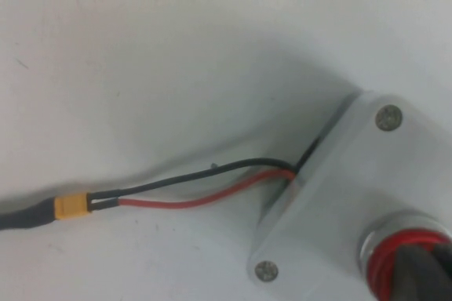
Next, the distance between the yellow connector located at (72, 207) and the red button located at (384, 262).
Around 14.8cm
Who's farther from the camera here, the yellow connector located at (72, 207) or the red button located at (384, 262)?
The yellow connector
